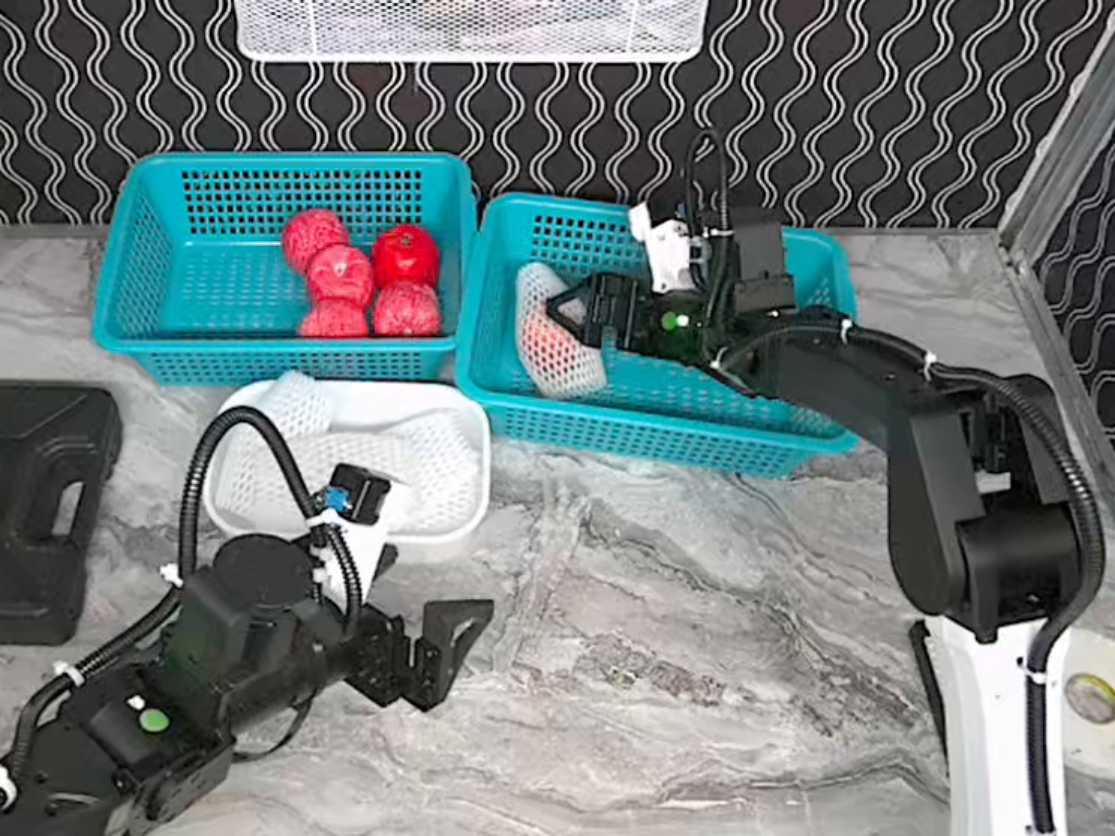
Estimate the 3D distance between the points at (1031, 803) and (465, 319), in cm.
56.3
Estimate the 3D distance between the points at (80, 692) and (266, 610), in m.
0.120
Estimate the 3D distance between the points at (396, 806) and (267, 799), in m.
0.099
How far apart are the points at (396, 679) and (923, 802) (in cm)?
44.7
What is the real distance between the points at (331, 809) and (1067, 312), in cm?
91.9
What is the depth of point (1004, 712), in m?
0.633
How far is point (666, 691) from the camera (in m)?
0.910
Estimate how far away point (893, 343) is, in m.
0.729
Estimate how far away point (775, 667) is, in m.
0.922
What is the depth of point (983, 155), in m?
1.183
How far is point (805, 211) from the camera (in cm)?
125.8
